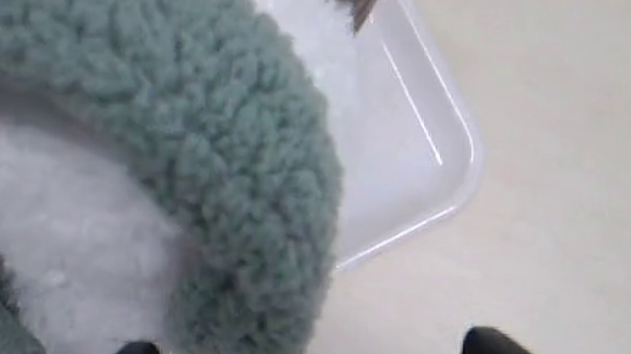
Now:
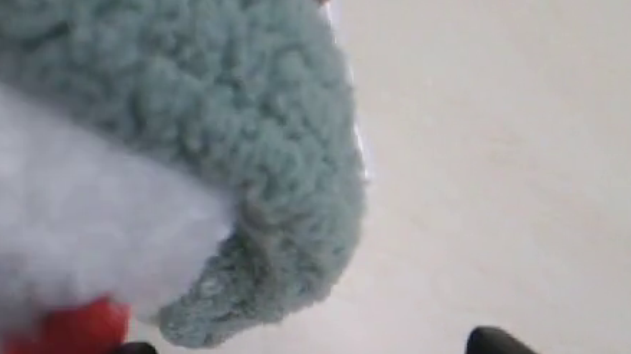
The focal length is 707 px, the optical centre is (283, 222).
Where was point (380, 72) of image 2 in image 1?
[455, 48]
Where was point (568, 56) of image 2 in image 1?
out of view
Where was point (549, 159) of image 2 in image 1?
out of view
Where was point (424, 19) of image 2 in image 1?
out of view
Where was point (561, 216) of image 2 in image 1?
out of view
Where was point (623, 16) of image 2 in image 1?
out of view
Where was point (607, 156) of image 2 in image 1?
out of view
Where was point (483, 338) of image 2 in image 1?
on the gripper
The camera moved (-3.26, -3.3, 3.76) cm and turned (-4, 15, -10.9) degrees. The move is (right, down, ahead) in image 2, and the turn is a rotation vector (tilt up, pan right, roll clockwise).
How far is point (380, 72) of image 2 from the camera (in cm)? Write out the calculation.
Same point in image 1: (455, 48)
Lens distortion: small
Without the rotation = (455, 48) rotated by (4, -15, 10.9) degrees = (303, 20)
Disparity in x = 303 - 380 = -77 px
Pixels from centre = 303 - 283 = 20 px
Depth = (focal length * move right - pixels from centre * move ahead) / disparity = (707 * (-3.26) - 20 * 3.76) / (-77) = (-2304.82 - 75.2) / (-77) = -2380.02 / (-77) = 30.9 cm
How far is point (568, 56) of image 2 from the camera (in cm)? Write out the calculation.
Same point in image 1: out of view, so can't triangulate
Depth: about 34.5 cm
